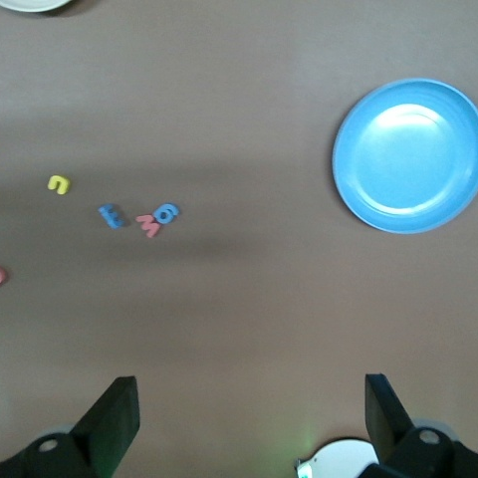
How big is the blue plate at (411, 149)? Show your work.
Physical size ≈ 19.8 cm
Edge pixels: (354, 212), (468, 98)
Size in the image = √((468 - 354)² + (212 - 98)²) = 161 px
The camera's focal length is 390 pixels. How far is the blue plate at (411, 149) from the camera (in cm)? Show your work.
Depth = focal length · physical size / size in the image = 390 · 19.8 / 161 = 48.0 cm
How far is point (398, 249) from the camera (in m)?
0.561
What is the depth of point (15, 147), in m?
0.537
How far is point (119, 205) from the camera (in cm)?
55.7
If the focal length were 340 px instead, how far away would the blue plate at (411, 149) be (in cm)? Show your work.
Depth = focal length · physical size / size in the image = 340 · 19.8 / 161 = 41.8 cm
